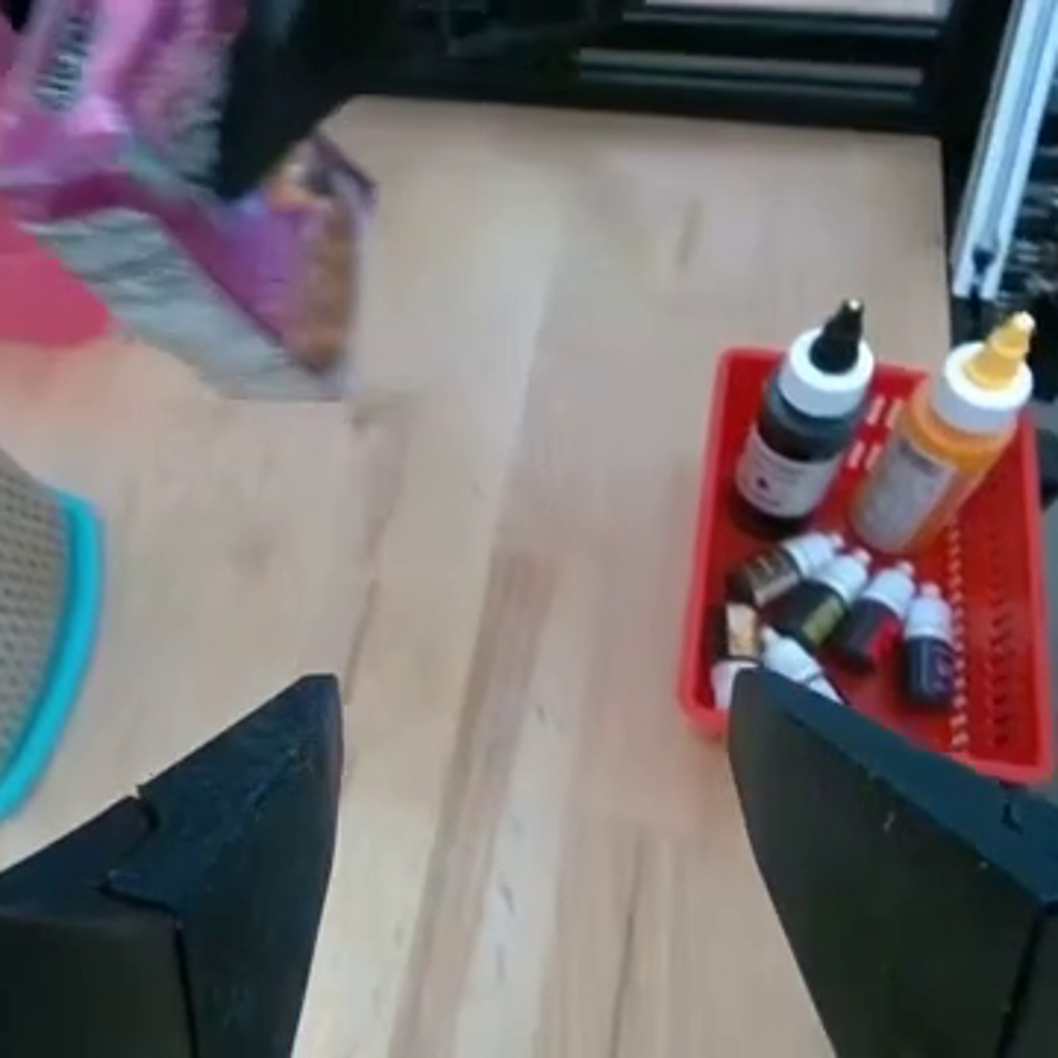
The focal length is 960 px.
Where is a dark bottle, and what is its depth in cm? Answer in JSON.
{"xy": [803, 430], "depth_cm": 32.2}
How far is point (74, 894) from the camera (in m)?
0.060
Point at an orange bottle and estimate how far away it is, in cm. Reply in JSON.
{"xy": [953, 430], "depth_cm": 31.1}
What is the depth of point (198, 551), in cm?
40.6
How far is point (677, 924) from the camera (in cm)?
32.1
